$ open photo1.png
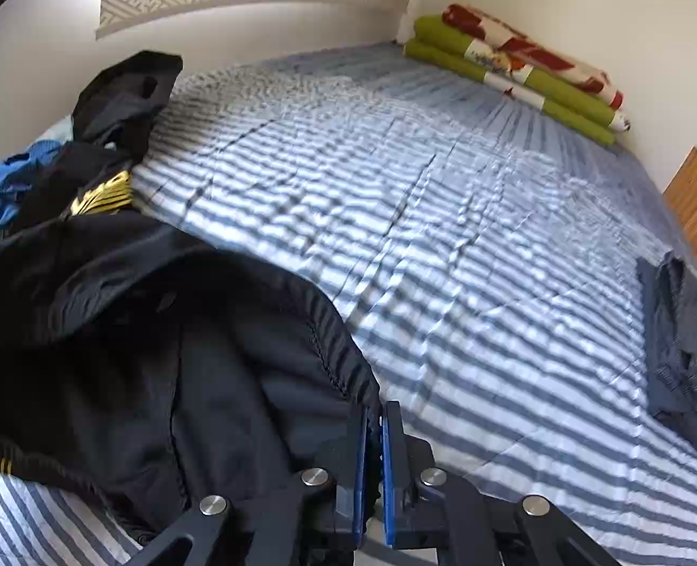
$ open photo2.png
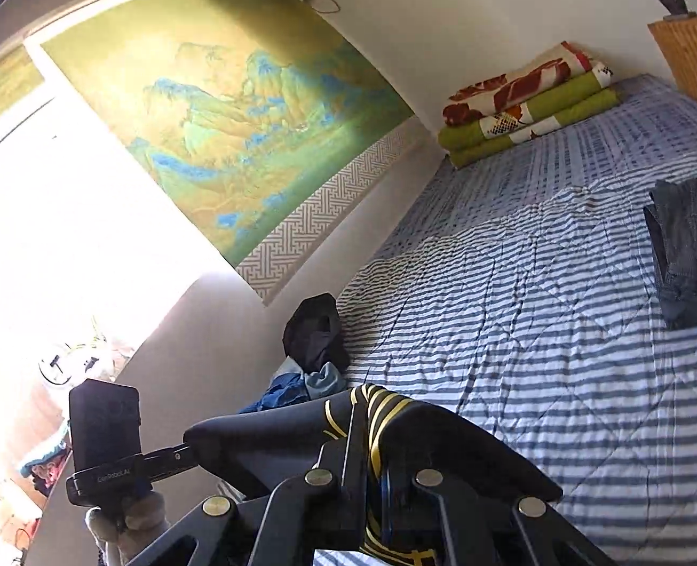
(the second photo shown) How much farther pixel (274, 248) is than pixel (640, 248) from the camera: 69.3 centimeters.
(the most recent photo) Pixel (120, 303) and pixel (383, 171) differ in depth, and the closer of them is pixel (120, 303).
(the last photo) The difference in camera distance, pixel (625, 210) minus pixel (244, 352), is -51.8 centimeters.
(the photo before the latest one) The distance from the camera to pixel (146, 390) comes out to 16.4 centimeters.
